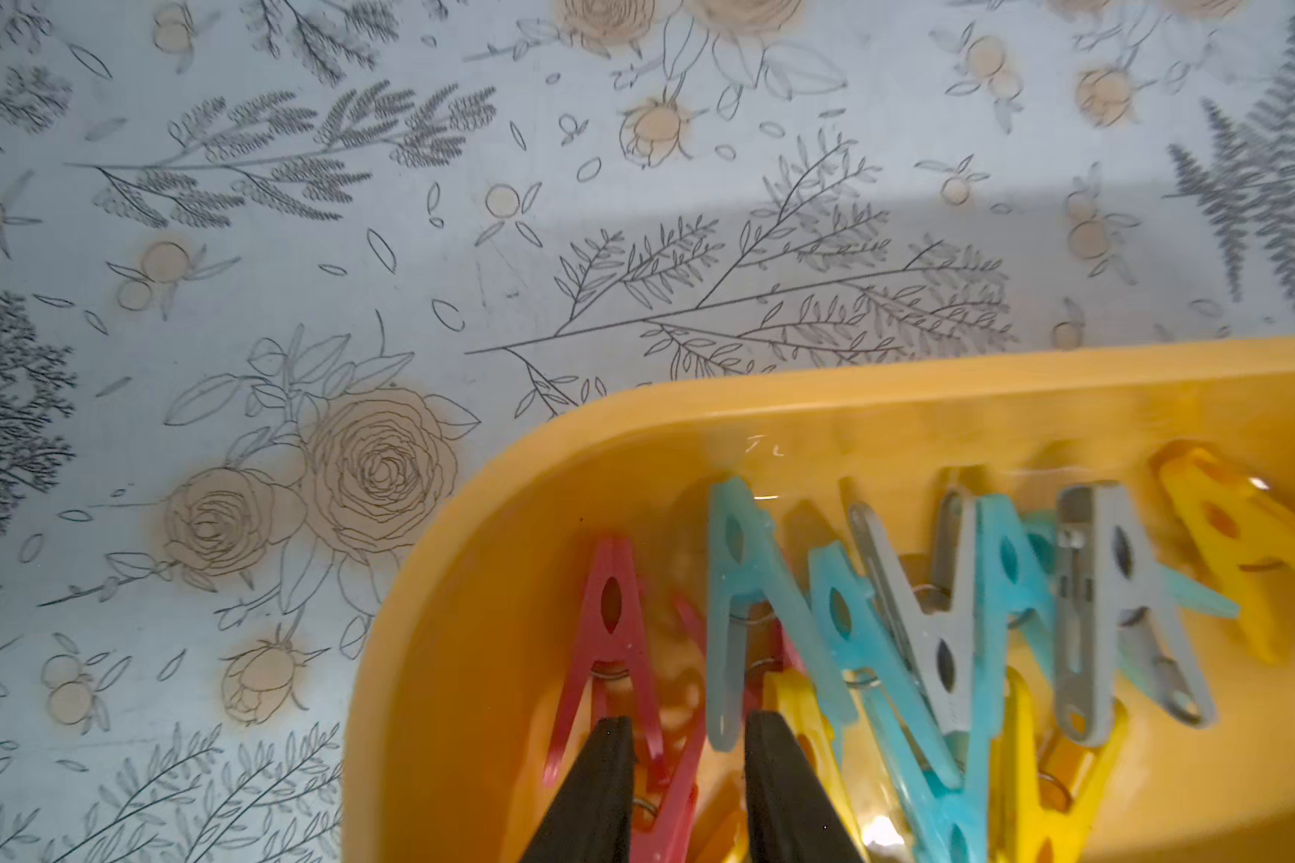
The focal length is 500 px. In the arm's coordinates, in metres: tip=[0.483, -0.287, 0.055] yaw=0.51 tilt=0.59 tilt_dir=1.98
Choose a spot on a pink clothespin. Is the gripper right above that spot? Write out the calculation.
Pink clothespin: pixel (656, 846)
Where the gripper would land: (671, 679)
Offset right in the image ≈ -0.004 m
Offset up in the image ≈ -0.030 m
Image right, in the arm's axes = (cos(yaw), sin(yaw)) = (cos(0.51), sin(0.51)) = (0.873, 0.488)
Image up, in the arm's axes = (-sin(yaw), cos(yaw)) = (-0.488, 0.873)
Move = offset right · image right + offset up · image up = -0.004 · (0.873, 0.488) + (-0.030) · (-0.488, 0.873) = (0.011, -0.028) m
Target = tip + move = (0.483, -0.287) + (0.011, -0.028) = (0.494, -0.315) m
Distance to move = √(0.011² + (-0.028)²) = 0.030 m
Lined up (within 0.02 m)? 0.030 ≥ 0.02, so no
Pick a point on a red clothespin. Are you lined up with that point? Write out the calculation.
Red clothespin: pixel (606, 644)
Where the gripper would land: (671, 679)
Offset right in the image ≈ -0.015 m
Offset up in the image ≈ 0.011 m
Image right, in the arm's axes = (cos(yaw), sin(yaw)) = (cos(0.51), sin(0.51)) = (0.873, 0.488)
Image up, in the arm's axes = (-sin(yaw), cos(yaw)) = (-0.488, 0.873)
Move = offset right · image right + offset up · image up = -0.015 · (0.873, 0.488) + 0.011 · (-0.488, 0.873) = (-0.018, 0.002) m
Target = tip + move = (0.483, -0.287) + (-0.018, 0.002) = (0.465, -0.285) m
Distance to move = √((-0.018)² + 0.002²) = 0.018 m
Lined up (within 0.02 m)? 0.018 < 0.02, so yes
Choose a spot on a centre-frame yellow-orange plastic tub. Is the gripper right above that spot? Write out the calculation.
Centre-frame yellow-orange plastic tub: pixel (1242, 805)
Where the gripper would land: (671, 679)
Offset right in the image ≈ 0.147 m
Offset up in the image ≈ -0.032 m
Image right, in the arm's axes = (cos(yaw), sin(yaw)) = (cos(0.51), sin(0.51)) = (0.873, 0.488)
Image up, in the arm's axes = (-sin(yaw), cos(yaw)) = (-0.488, 0.873)
Move = offset right · image right + offset up · image up = 0.147 · (0.873, 0.488) + (-0.032) · (-0.488, 0.873) = (0.144, 0.044) m
Target = tip + move = (0.483, -0.287) + (0.144, 0.044) = (0.627, -0.243) m
Distance to move = √(0.144² + 0.044²) = 0.151 m
Lined up (within 0.02 m)? 0.151 ≥ 0.02, so no
